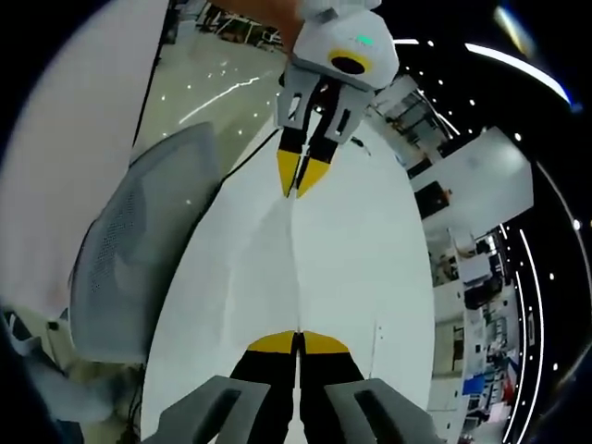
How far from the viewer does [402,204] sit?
108.3cm

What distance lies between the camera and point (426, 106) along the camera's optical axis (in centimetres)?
399.0

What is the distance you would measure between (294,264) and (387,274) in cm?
42.1

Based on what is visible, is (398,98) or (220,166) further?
(398,98)

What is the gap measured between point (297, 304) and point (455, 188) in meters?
3.043

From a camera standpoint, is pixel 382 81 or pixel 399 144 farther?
pixel 399 144

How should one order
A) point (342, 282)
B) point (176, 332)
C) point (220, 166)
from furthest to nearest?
point (342, 282), point (220, 166), point (176, 332)

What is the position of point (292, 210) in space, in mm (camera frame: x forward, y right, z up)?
(532, -10, 73)

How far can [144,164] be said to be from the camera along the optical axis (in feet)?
0.712

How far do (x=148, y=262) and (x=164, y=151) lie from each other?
188 millimetres

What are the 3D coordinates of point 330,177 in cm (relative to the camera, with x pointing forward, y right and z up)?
(70.9, 12.9, 22.8)

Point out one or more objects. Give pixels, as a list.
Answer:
- mesh chair (129, 268)

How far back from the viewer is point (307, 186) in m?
0.182

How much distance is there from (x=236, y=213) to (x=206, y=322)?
246 mm

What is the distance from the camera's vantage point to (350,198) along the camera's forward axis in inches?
28.61

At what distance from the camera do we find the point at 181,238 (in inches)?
13.81

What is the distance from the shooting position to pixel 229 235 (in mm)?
401

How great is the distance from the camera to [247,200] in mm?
461
